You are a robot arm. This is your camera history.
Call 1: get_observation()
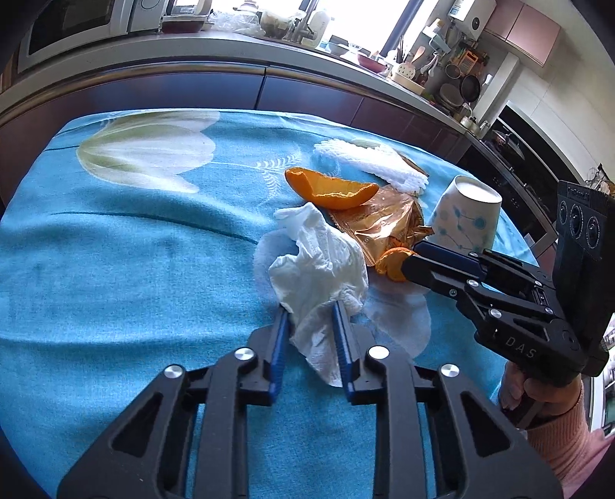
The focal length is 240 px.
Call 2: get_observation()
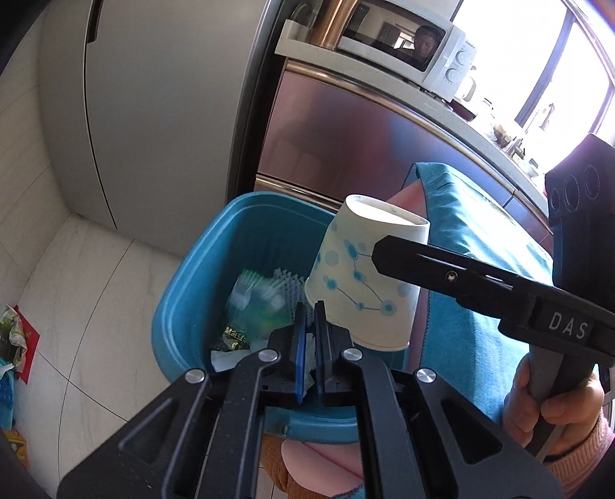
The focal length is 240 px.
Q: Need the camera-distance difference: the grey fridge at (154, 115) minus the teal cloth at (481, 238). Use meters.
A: 0.169 meters
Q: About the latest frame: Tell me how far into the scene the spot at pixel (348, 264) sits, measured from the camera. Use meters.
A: 0.130 meters
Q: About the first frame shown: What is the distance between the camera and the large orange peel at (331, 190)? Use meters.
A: 0.188 meters
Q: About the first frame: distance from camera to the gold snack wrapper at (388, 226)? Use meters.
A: 0.186 meters
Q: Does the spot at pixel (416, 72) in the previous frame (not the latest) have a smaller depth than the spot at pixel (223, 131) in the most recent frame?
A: no
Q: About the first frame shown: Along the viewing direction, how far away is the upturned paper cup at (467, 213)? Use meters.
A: 0.169 meters
